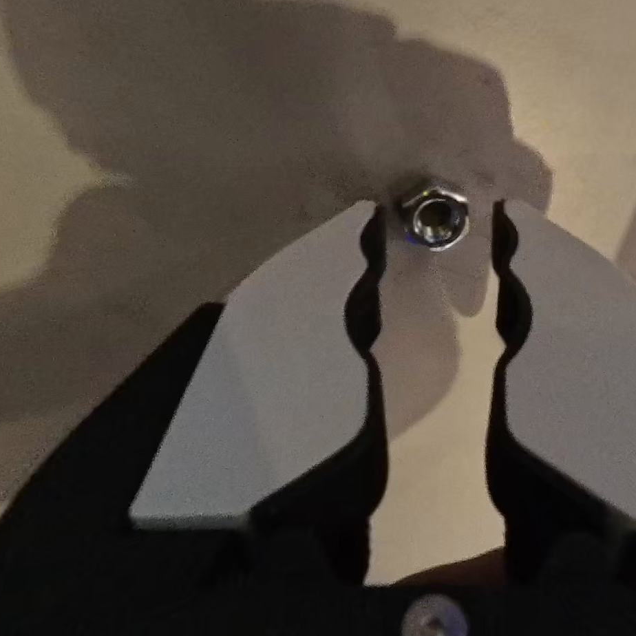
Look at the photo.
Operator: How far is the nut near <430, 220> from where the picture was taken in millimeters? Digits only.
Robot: 139
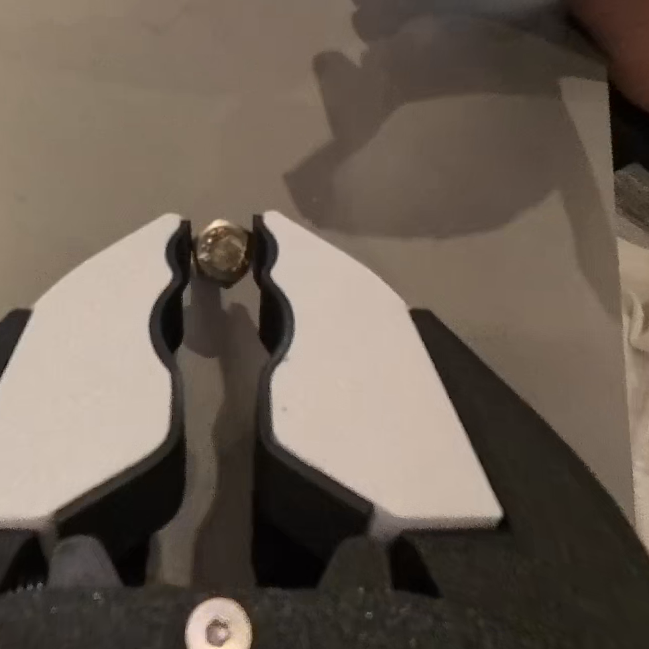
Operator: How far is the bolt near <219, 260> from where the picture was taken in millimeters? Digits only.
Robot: 134
